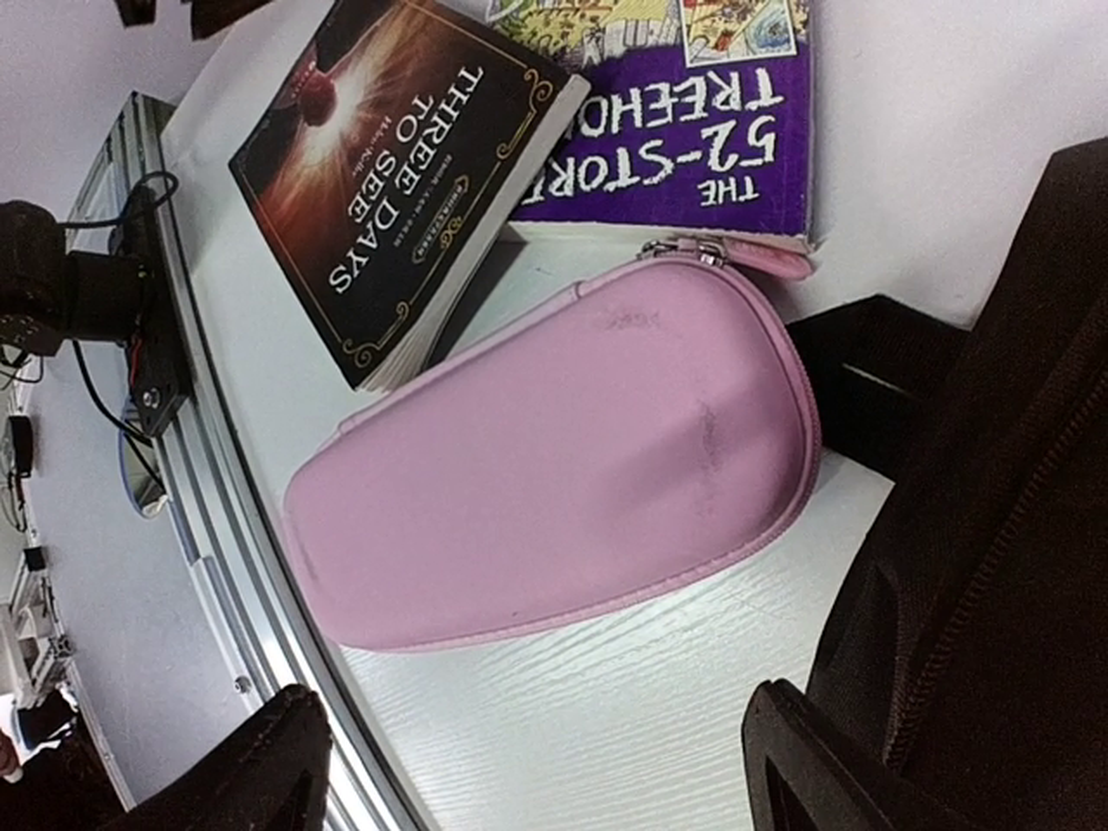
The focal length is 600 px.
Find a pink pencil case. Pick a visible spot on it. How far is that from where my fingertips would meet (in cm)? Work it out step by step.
Where the fingertips would meet: at (555, 714), depth ≈ 9.4 cm
Pink pencil case: at (554, 468), depth ≈ 17.8 cm
Forward = object depth - fingertip depth = 17.8 - 9.4 = 8.4 cm
Right of the fingertips ≈ 0.2 cm
Down from the fingertips ≈ -3.6 cm
Total distance = √(forward² + right² + down²) = √(8.4² + 0.2² + (-3.6)²) = 9.1 cm
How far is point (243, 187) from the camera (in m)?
0.302
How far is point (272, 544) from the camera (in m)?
0.318
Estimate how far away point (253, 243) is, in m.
0.322
